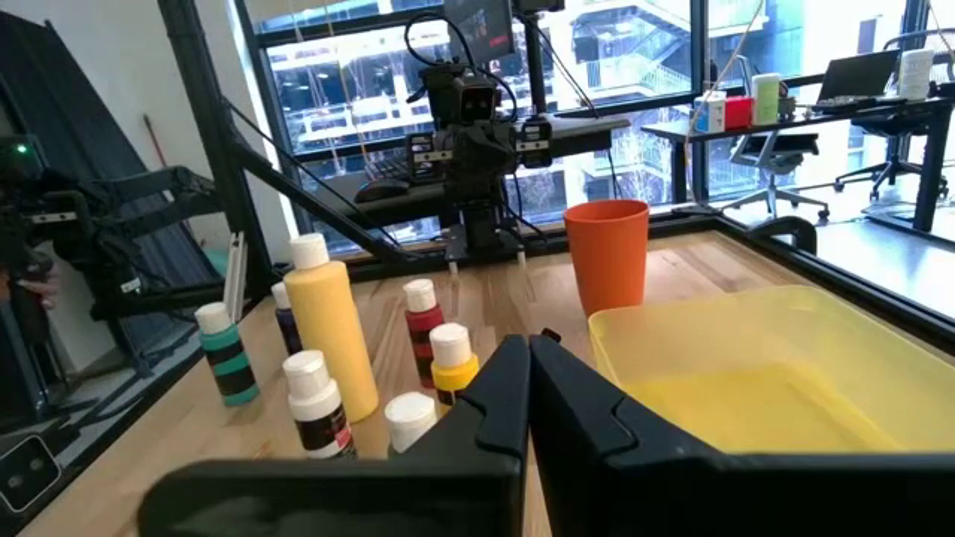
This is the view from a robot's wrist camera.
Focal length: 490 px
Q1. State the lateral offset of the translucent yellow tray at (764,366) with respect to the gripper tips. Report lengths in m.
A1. right 0.22 meters

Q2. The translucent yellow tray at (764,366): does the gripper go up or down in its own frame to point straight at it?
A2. down

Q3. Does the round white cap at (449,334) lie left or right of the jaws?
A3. left

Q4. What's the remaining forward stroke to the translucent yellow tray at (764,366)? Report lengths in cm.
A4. 26 centimeters

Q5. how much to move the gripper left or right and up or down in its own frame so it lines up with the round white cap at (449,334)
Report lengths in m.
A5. left 0.04 meters / down 0.10 meters

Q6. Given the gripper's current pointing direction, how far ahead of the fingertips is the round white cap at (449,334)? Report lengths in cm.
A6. 20 centimeters

